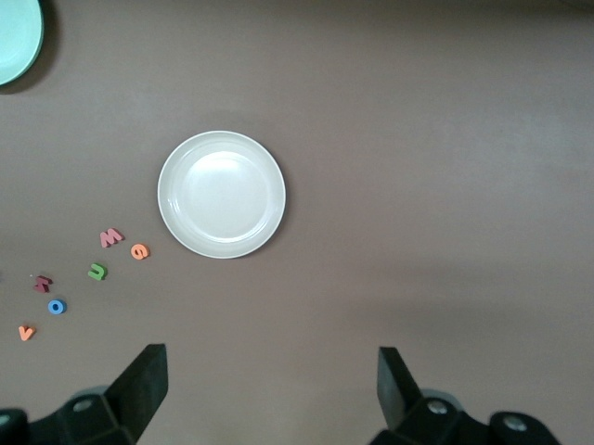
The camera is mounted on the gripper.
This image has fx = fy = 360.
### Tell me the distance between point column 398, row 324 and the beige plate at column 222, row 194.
36.7cm

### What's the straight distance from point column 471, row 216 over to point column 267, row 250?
33.9cm

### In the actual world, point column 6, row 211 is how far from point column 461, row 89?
76.4cm

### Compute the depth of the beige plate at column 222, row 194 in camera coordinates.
57.7cm

